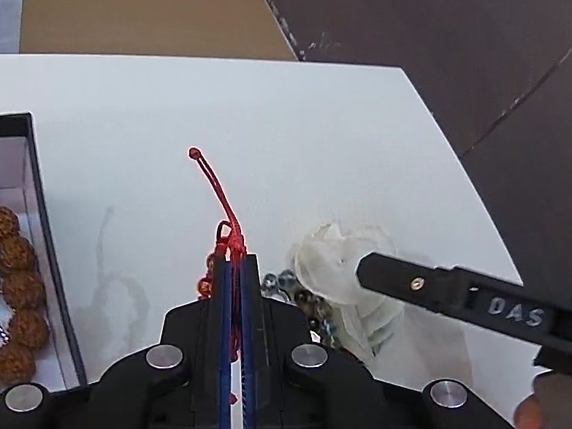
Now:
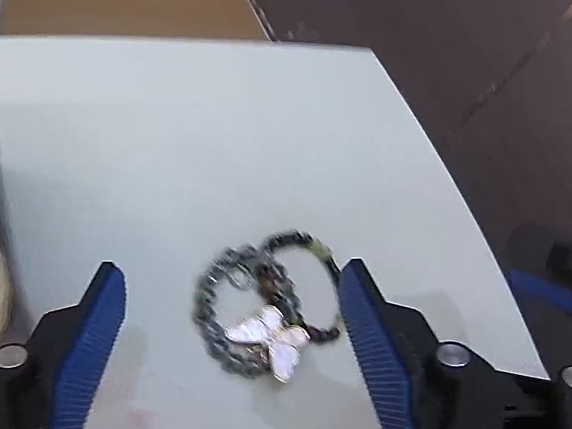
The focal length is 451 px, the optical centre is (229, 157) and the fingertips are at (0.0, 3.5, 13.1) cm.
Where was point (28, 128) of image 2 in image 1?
[60, 147]
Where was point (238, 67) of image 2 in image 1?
[267, 83]
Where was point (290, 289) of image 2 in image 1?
[329, 314]
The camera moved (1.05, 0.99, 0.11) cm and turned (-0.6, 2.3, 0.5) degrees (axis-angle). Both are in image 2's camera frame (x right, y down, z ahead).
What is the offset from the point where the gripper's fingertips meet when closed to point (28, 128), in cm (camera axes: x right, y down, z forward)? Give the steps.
In image 1: (60, 147)
Lens distortion: too large to triangulate
Depth: about 23.7 cm
Right of the camera: about -11.4 cm
Down from the camera: about -1.6 cm
From the fingertips = (right, down, depth) - fingertips = (-11.4, -1.6, 23.7) - (0.0, 3.5, 13.1) = (-11.4, -5.1, 10.6) cm
Between the fingers? no
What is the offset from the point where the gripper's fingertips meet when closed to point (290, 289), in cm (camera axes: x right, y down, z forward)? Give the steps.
In image 1: (329, 314)
Lens distortion: too large to triangulate
Depth: about 23.6 cm
Right of the camera: about 3.3 cm
Down from the camera: about 7.2 cm
From the fingertips = (right, down, depth) - fingertips = (3.3, 7.2, 23.6) - (0.0, 3.5, 13.1) = (3.3, 3.7, 10.5) cm
Between the fingers? no
